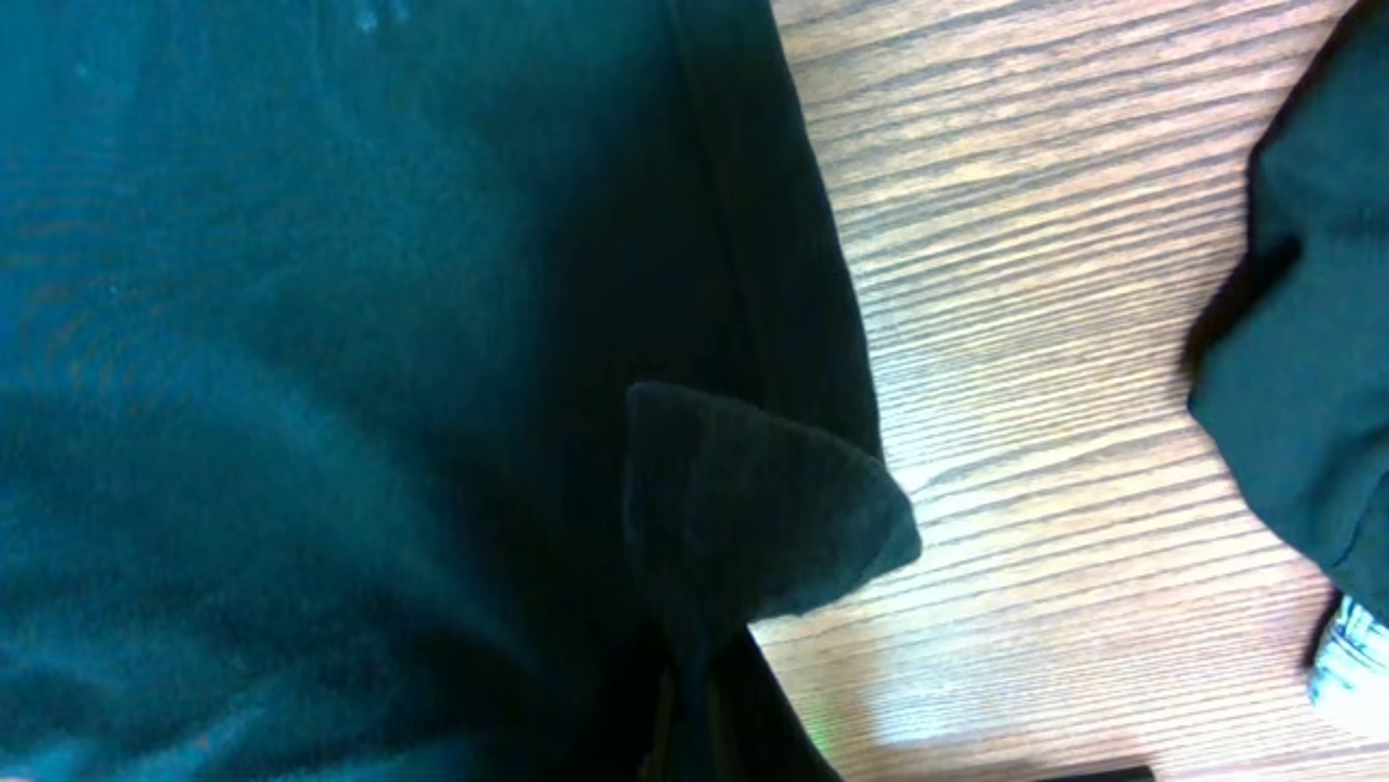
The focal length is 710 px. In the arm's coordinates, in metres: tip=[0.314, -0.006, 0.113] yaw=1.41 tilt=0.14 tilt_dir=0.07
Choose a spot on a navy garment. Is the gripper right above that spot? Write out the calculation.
Navy garment: pixel (441, 448)
Spot straight below the gripper: (677, 296)
Error right in the picture ≈ -0.070 m
Error up in the picture ≈ -0.047 m
Picture right, in the arm's axes = (cos(yaw), sin(yaw)) = (cos(1.41), sin(1.41)) = (0.160, 0.987)
Picture up, in the arm's axes = (-sin(yaw), cos(yaw)) = (-0.987, 0.160)
Move = error right × picture right + error up × picture up = -0.070 × (0.160, 0.987) + (-0.047) × (-0.987, 0.160) = (0.035, -0.077) m
Goal = tip + move = (0.314, -0.006) + (0.035, -0.077) = (0.349, -0.083) m
Distance to move = √(0.035² + (-0.077)²) = 0.085 m
Lined up (within 0.02 m)? 0.085 ≥ 0.02, so no
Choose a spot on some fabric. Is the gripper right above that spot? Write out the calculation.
Fabric: pixel (1290, 394)
Spot straight below the gripper: (677, 296)
Error right in the picture ≈ 0.176 m
Error up in the picture ≈ -0.028 m
Picture right, in the arm's axes = (cos(yaw), sin(yaw)) = (cos(1.41), sin(1.41)) = (0.160, 0.987)
Picture up, in the arm's axes = (-sin(yaw), cos(yaw)) = (-0.987, 0.160)
Move = error right × picture right + error up × picture up = 0.176 × (0.160, 0.987) + (-0.028) × (-0.987, 0.160) = (0.056, 0.169) m
Goal = tip + move = (0.314, -0.006) + (0.056, 0.169) = (0.370, 0.163) m
Distance to move = √(0.056² + 0.169²) = 0.178 m
Lined up (within 0.02 m)? 0.178 ≥ 0.02, so no
